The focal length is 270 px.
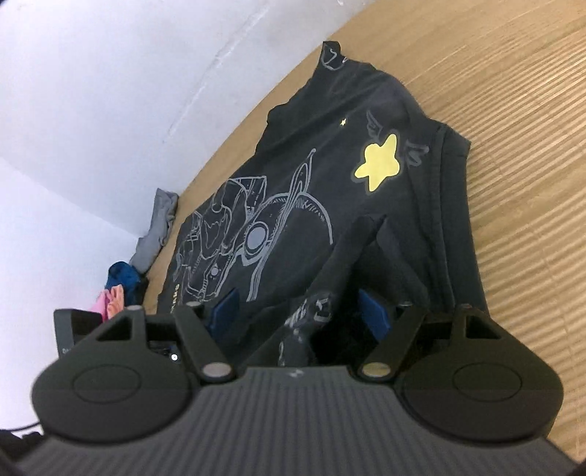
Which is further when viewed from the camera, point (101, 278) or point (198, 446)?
point (101, 278)

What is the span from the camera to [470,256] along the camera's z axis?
0.398 ft

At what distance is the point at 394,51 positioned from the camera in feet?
0.81

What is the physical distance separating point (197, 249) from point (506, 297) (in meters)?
0.43

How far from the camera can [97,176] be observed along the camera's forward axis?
2.475ft

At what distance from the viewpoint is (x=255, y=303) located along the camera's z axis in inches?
9.37

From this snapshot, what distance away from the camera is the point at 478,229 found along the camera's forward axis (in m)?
0.13

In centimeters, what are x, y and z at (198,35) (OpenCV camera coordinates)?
(-22.3, -47.5, 44.2)

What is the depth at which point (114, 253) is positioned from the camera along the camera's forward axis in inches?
42.86

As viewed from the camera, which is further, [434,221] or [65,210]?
[65,210]

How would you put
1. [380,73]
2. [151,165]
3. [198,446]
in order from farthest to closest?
[151,165] → [380,73] → [198,446]

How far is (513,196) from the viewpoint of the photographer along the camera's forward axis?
0.385ft

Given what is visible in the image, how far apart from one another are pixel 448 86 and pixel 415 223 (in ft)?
0.43

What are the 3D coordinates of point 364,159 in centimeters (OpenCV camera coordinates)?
(5.2, -7.0, 20.4)

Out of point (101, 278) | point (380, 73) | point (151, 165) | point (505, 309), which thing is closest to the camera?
point (505, 309)

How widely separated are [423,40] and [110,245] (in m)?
1.35

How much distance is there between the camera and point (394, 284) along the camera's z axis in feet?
0.45

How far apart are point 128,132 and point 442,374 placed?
87.0 centimetres

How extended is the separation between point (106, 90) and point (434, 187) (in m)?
0.81

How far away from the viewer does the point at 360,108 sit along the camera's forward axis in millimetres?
232

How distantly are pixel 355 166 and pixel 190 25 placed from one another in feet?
1.82

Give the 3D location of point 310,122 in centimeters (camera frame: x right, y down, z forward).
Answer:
(1.3, -14.8, 29.7)

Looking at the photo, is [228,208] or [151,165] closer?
[228,208]
